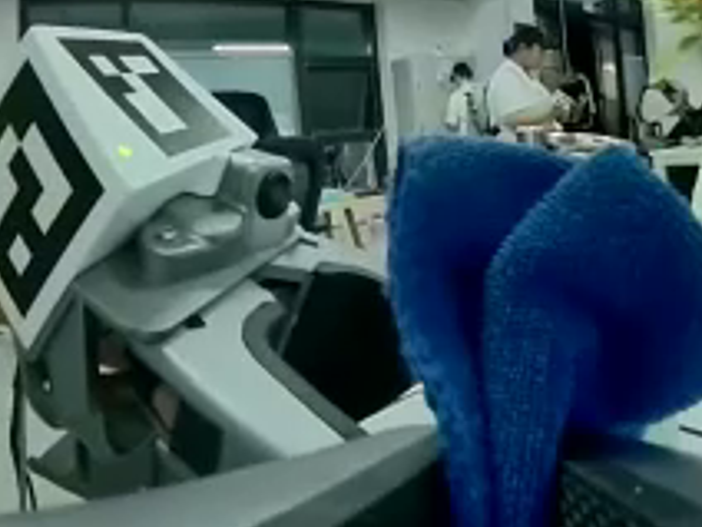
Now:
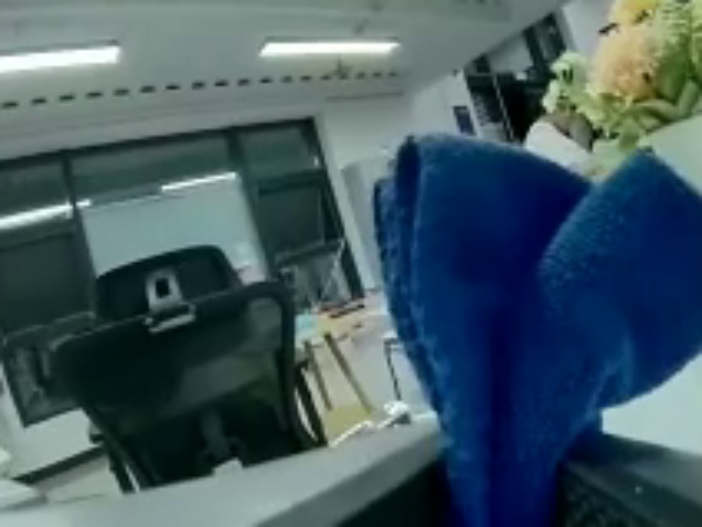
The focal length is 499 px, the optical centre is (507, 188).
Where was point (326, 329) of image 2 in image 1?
[348, 206]
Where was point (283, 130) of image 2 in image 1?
[343, 12]
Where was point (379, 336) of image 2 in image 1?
hidden
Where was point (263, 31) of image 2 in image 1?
out of view
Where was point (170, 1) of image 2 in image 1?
out of view
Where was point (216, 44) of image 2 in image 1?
out of view
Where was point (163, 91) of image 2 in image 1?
out of view
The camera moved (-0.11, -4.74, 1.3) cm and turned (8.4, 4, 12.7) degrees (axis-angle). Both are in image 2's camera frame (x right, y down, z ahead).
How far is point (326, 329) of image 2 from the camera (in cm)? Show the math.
Match in image 1: (348, 206)
Lens distortion: too large to triangulate
Depth ≈ 193.7 cm
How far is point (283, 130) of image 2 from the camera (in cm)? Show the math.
Match in image 1: (343, 12)
Lens distortion: too large to triangulate
Depth ≈ 469.4 cm
